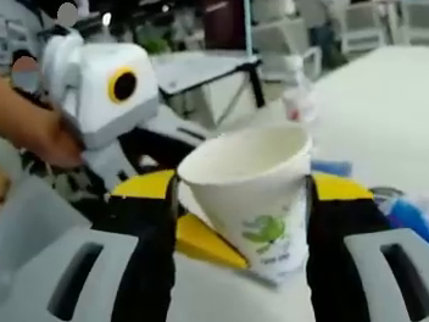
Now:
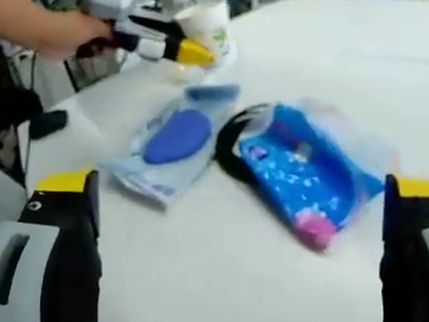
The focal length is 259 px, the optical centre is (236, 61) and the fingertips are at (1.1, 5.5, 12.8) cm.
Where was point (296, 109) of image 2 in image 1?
[415, 206]
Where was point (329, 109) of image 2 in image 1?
out of view
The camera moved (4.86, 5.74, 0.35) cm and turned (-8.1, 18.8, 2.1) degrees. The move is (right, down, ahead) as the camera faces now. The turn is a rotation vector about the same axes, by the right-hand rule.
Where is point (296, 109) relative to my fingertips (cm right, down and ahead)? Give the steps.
Same point in image 1: (415, 206)
Lens distortion: too large to triangulate
Depth by eye ≈ 22.5 cm
Right of the camera ≈ 5.4 cm
Down from the camera ≈ 4.3 cm
From the fingertips = (right, down, depth) − fingertips = (5.4, 4.3, 22.5) − (1.1, 5.5, 12.8) = (4.3, -1.2, 9.7) cm
Between the fingers? no
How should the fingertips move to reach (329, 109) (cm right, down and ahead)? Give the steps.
Same point in image 1: out of view, so can't triangulate
Depth by eye ≈ 21.6 cm
Right of the camera ≈ 8.2 cm
Down from the camera ≈ 4.2 cm
From the fingertips = (right, down, depth) − fingertips = (8.2, 4.2, 21.6) − (1.1, 5.5, 12.8) = (7.1, -1.3, 8.8) cm
Between the fingers? no
